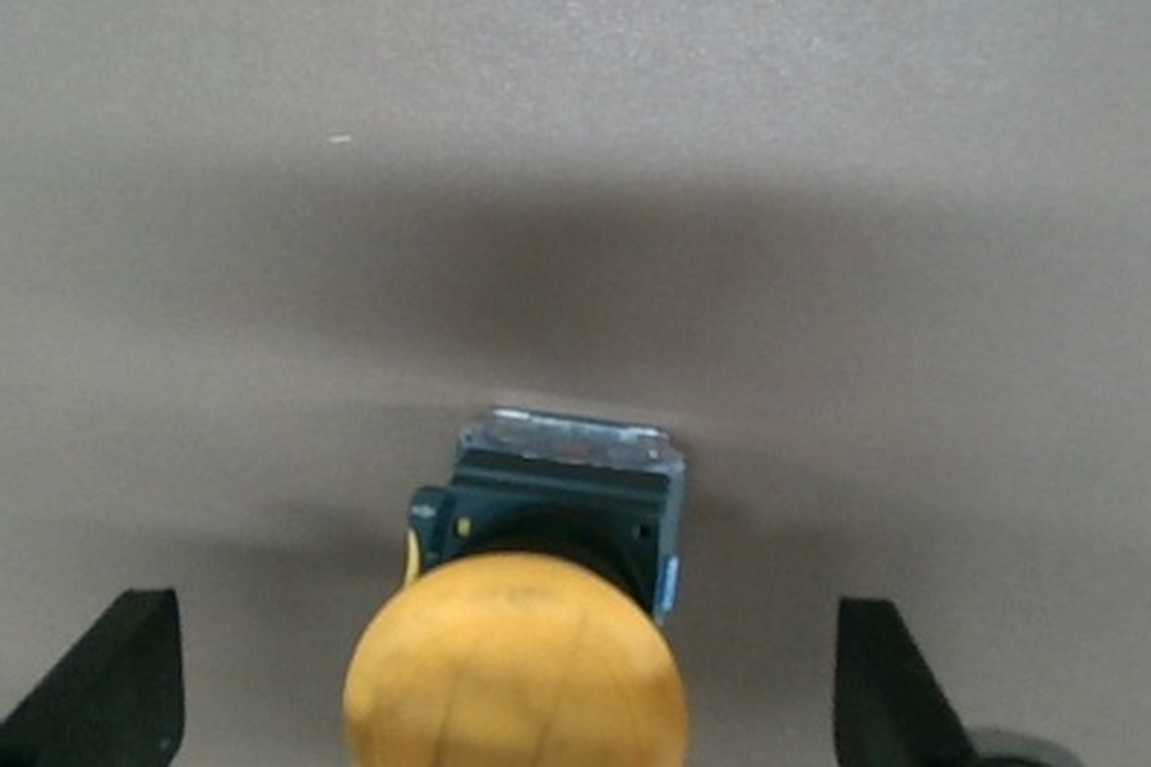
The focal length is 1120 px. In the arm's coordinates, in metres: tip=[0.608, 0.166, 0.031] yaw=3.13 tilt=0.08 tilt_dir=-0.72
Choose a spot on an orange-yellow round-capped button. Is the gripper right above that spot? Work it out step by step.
Orange-yellow round-capped button: at (512, 699)
Where the gripper would land: (519, 626)
Offset right in the picture ~ 0.004 m
Offset up in the picture ~ 0.010 m, after correcting for the viewing angle (in raw pixels, the point is below the landing spot)
Picture right, in the arm's axes = (cos(yaw), sin(yaw)) = (cos(3.13), sin(3.13)) = (-1.000, 0.012)
Picture up, in the arm's axes = (-sin(yaw), cos(yaw)) = (-0.012, -1.000)
Move = offset right * picture right + offset up * picture up = 0.004 * (-1.000, 0.012) + 0.010 * (-0.012, -1.000) = (-0.004, -0.010) m
Goal = tip + move = (0.608, 0.166) + (-0.004, -0.010) = (0.604, 0.156) m
Distance to move = sqrt((-0.004)**2 + (-0.010)**2) = 0.011 m
Lined up (within 0.02 m)? 0.011 < 0.02, so yes
